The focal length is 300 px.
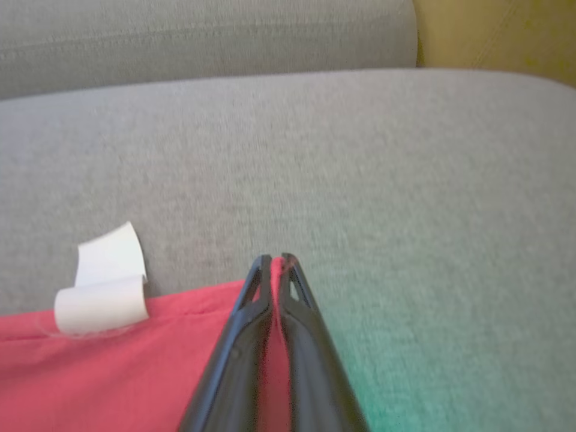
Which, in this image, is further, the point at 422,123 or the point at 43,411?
the point at 422,123

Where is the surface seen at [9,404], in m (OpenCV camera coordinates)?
(-0.094, 0.063, 0.086)

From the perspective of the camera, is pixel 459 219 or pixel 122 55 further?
pixel 122 55

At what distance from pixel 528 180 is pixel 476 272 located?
0.234ft

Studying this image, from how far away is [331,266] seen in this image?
0.412ft

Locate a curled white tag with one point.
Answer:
(103, 282)

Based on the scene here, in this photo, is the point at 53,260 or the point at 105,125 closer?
the point at 53,260

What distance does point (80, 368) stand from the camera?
93 mm

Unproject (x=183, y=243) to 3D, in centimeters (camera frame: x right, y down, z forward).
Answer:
(-4.6, 1.2, 12.6)

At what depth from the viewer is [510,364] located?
0.111 m

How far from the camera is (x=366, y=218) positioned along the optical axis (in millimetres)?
140

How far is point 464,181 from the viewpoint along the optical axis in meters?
0.158

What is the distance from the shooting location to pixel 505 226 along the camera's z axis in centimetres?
14.5

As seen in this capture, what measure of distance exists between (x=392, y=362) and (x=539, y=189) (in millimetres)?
127

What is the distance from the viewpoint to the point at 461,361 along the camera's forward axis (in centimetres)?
11.0

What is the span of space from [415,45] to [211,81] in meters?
0.260

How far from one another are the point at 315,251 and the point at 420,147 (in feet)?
0.298

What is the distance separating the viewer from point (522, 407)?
10.4 cm
